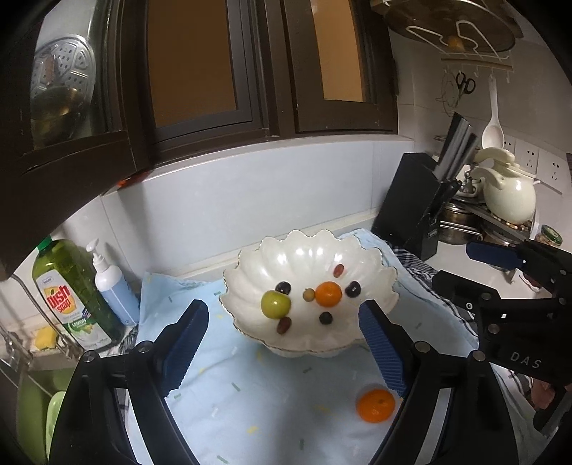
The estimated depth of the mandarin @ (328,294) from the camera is 339 mm.
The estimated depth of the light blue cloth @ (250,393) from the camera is 237 mm.
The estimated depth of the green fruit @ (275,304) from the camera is 320 mm.
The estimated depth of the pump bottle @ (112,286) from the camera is 285 mm.
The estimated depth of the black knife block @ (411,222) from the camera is 410 mm.
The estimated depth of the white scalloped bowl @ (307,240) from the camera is 451 mm.
